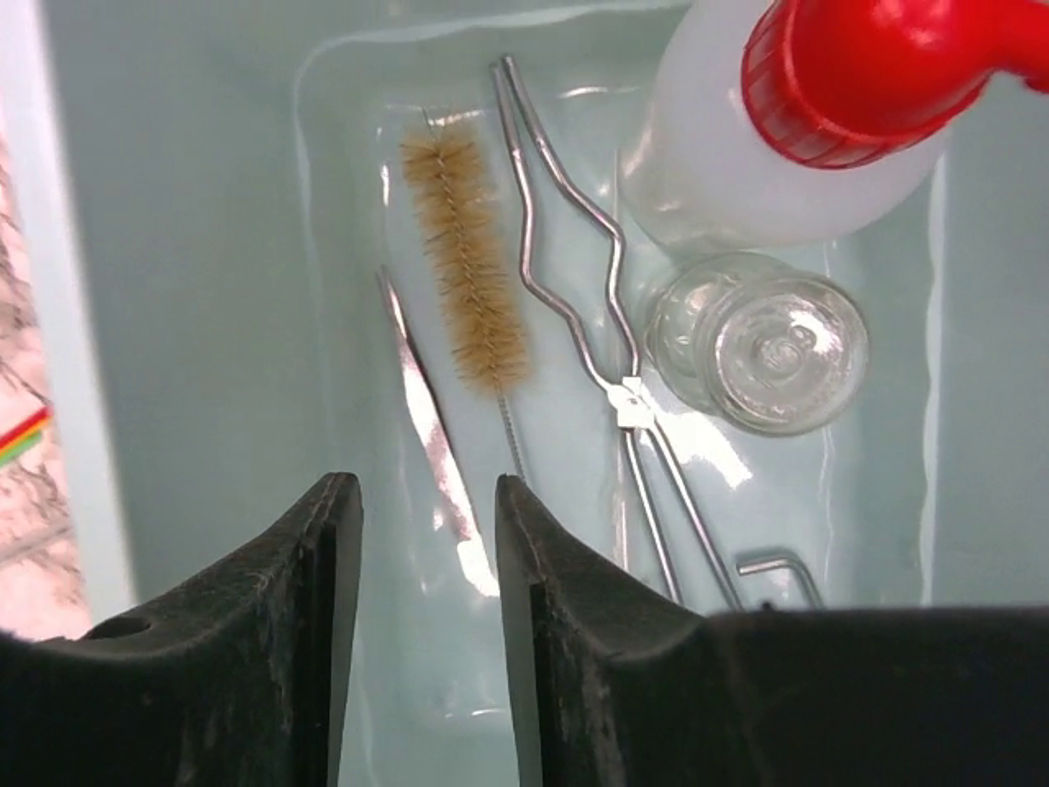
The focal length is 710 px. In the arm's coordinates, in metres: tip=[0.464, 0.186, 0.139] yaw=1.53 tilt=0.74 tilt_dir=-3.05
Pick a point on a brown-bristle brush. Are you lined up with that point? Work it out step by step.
Brown-bristle brush: pixel (440, 151)
Going straight down, the gripper lands at: (473, 409)
Error right in the picture ≈ -0.011 m
Error up in the picture ≈ 0.088 m
Picture right, in the arm's axes = (cos(yaw), sin(yaw)) = (cos(1.53), sin(1.53)) = (0.041, 0.999)
Picture up, in the arm's axes = (-sin(yaw), cos(yaw)) = (-0.999, 0.041)
Move = error right × picture right + error up × picture up = -0.011 × (0.041, 0.999) + 0.088 × (-0.999, 0.041) = (-0.088, -0.007) m
Goal = tip + move = (0.464, 0.186) + (-0.088, -0.007) = (0.376, 0.179) m
Length of the move = √((-0.088)² + (-0.007)²) = 0.088 m
Lined up (within 0.02 m)? 0.088 ≥ 0.02, so no
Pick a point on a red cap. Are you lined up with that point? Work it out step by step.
Red cap: pixel (864, 69)
Going straight down, the gripper lands at: (473, 409)
Error right in the picture ≈ 0.068 m
Error up in the picture ≈ 0.071 m
Picture right, in the arm's axes = (cos(yaw), sin(yaw)) = (cos(1.53), sin(1.53)) = (0.041, 0.999)
Picture up, in the arm's axes = (-sin(yaw), cos(yaw)) = (-0.999, 0.041)
Move = error right × picture right + error up × picture up = 0.068 × (0.041, 0.999) + 0.071 × (-0.999, 0.041) = (-0.068, 0.071) m
Goal = tip + move = (0.464, 0.186) + (-0.068, 0.071) = (0.396, 0.257) m
Length of the move = √((-0.068)² + 0.071²) = 0.098 m
Lined up (within 0.02 m)? 0.098 ≥ 0.02, so no
